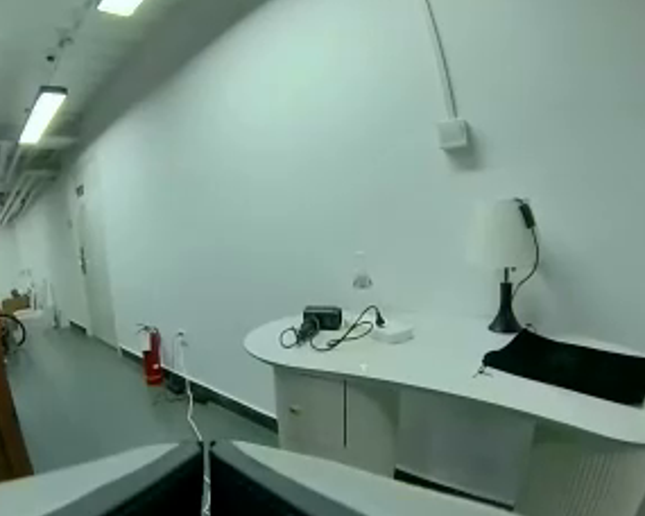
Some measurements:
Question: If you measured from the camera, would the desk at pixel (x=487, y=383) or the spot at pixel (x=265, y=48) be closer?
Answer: Pretty sure it's the desk at pixel (x=487, y=383).

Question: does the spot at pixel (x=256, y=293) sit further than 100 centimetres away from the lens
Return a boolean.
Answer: true

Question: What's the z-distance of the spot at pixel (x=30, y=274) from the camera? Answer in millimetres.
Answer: About 3725 millimetres from the camera.

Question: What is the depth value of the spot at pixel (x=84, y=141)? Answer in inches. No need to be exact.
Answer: Roughly 115 inches from the viewpoint.

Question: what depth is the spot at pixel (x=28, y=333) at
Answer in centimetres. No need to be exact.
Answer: I'd estimate 347 centimetres.

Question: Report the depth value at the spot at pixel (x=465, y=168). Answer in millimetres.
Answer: Roughly 1108 millimetres from the viewpoint.

